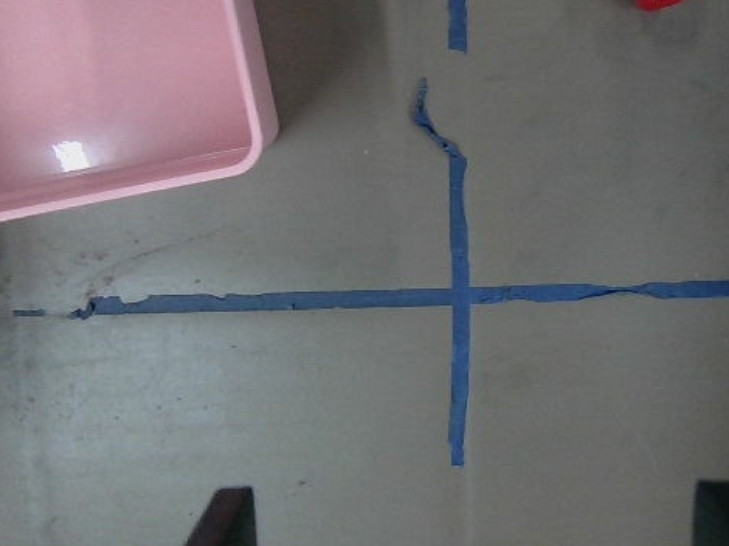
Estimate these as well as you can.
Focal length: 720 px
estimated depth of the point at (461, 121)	38.5 centimeters
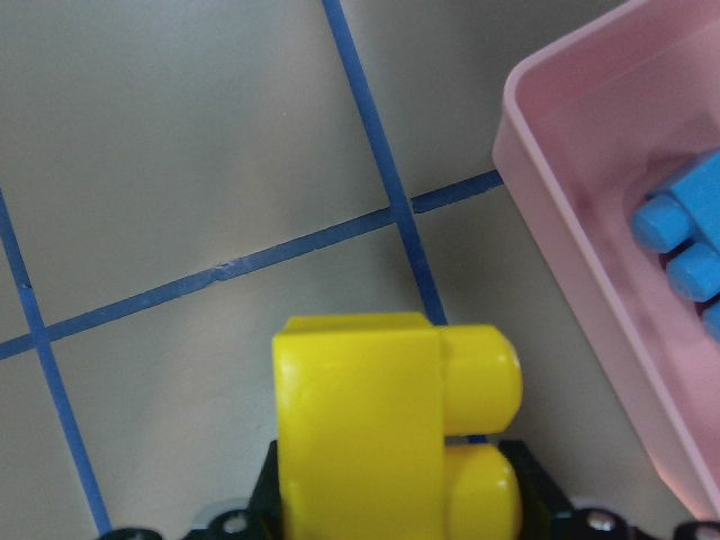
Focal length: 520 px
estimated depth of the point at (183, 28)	31.3 centimeters
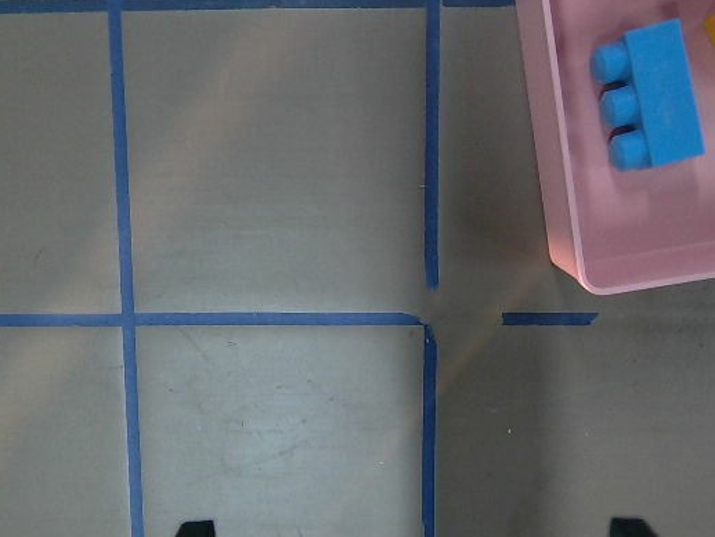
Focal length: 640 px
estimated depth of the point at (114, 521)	52.5 centimeters
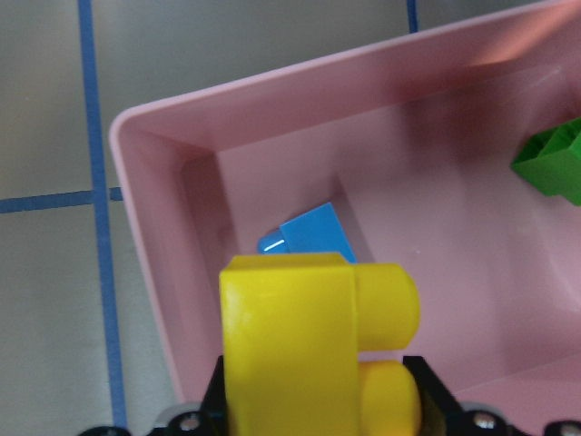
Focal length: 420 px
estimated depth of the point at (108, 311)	30.7 centimeters
